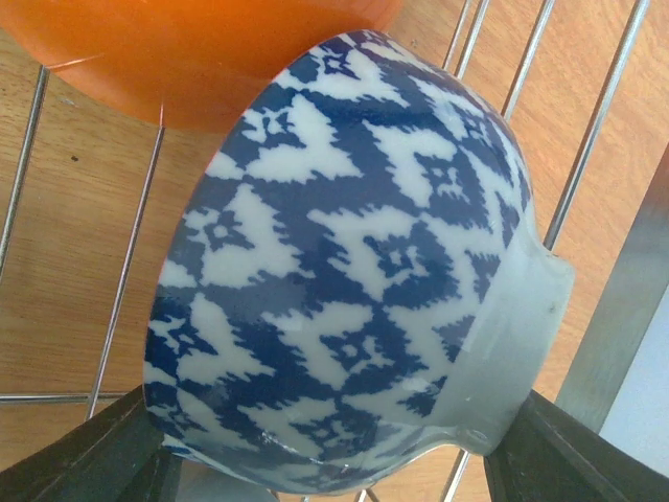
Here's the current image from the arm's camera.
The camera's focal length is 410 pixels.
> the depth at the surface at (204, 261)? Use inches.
Somewhere near 2.4 inches.
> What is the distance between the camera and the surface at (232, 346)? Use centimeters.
It's roughly 6.2 centimeters from the lens.
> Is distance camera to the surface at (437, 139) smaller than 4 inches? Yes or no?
yes
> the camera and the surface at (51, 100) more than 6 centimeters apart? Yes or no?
yes
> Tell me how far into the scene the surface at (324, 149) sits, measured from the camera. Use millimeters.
Somewhere near 62 millimeters.
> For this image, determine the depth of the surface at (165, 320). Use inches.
I'd estimate 2.5 inches.
